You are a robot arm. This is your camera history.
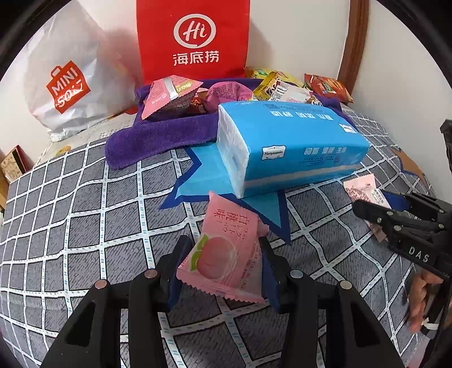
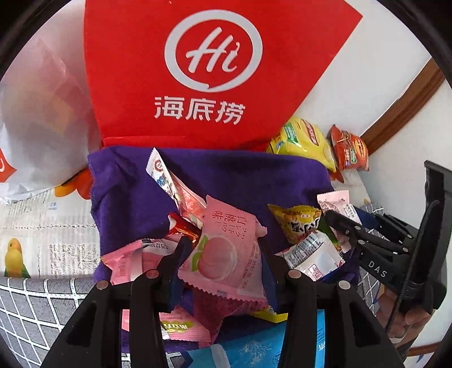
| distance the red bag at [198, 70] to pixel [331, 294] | 0.185m |
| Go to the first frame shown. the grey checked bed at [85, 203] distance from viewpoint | 0.139m |
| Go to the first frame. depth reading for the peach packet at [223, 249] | 0.095m |
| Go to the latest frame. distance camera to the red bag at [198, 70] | 0.124m |
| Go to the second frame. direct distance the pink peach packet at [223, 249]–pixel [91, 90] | 0.176m |
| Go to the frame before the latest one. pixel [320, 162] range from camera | 0.138m |
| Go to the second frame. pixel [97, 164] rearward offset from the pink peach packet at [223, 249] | 0.059m |
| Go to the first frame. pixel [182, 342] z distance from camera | 0.074m |
